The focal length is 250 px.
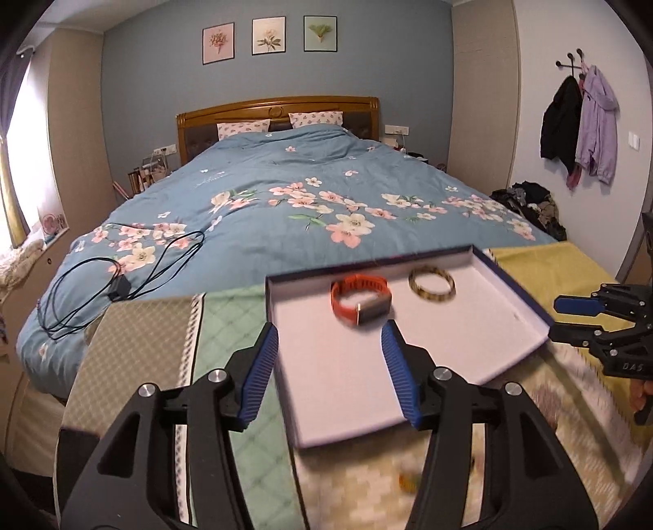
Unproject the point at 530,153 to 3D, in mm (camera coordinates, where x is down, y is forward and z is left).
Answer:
(-836, 1315, -1538)

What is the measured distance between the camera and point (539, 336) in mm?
217

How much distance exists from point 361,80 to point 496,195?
154.3 cm

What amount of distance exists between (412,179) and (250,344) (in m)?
1.06

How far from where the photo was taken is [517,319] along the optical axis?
24.6 cm

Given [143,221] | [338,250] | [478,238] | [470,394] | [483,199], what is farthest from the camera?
[483,199]

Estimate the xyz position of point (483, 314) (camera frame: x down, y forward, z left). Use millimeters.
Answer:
(63, 260, -187)

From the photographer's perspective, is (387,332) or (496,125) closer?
(387,332)

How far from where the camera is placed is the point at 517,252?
0.36m

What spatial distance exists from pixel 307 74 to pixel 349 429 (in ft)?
7.87

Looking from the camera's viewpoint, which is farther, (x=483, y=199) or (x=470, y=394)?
(x=483, y=199)

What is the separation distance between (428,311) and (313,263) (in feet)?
0.85

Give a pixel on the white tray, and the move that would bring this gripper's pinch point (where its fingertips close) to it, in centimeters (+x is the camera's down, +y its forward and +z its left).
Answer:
(347, 391), offset (7.4, 6.1, -1.5)

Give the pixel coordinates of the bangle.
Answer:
(432, 283)

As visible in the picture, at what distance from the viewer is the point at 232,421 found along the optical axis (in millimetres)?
61

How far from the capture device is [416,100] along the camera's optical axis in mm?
2007

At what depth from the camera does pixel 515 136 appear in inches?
55.68

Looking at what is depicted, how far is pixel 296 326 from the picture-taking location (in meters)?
0.25

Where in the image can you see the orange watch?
[361, 302]

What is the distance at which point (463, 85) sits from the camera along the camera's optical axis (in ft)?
5.82
